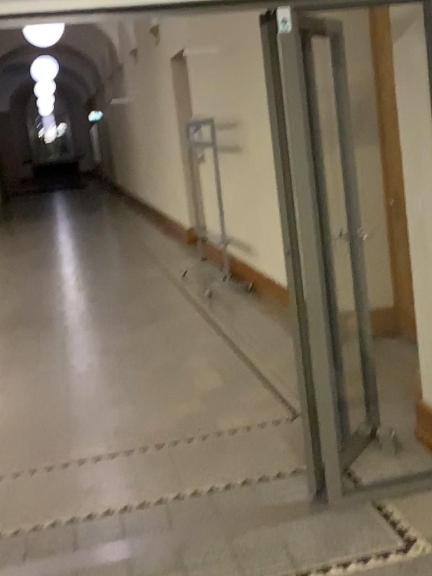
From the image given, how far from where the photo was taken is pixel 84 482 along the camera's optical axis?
4401 mm

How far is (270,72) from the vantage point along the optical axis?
139 inches

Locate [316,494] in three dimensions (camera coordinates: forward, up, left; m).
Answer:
(3.92, -0.91, -0.44)

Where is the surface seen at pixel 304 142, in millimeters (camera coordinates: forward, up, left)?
(3629, 609, -368)

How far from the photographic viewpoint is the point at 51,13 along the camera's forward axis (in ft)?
10.6

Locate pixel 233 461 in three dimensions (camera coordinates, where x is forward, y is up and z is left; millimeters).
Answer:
(4415, -852, -91)

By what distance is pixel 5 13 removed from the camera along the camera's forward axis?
10.7 feet

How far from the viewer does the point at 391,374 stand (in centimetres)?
493

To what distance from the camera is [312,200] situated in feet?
12.4

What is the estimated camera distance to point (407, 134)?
3.94 metres

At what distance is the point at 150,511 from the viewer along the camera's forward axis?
3993 millimetres

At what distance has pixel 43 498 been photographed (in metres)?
4.28
